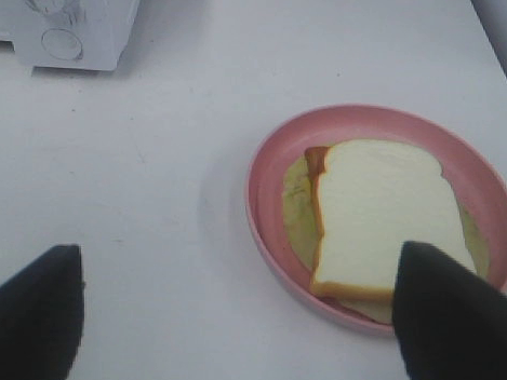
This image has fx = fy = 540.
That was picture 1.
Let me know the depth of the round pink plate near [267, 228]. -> 40.4 cm
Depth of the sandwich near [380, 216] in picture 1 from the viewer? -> 37.2 cm
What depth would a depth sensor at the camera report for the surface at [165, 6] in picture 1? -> 60.0 cm
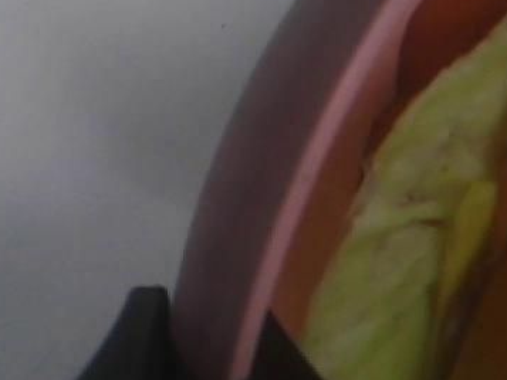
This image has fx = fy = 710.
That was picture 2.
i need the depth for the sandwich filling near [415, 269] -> 11.2 cm
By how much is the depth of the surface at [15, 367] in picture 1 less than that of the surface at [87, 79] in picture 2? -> 13.7 cm
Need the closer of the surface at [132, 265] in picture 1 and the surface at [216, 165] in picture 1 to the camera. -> the surface at [132, 265] in picture 1
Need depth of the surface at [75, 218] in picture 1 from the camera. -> 41.2 cm
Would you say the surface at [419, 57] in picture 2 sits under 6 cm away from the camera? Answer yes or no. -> no
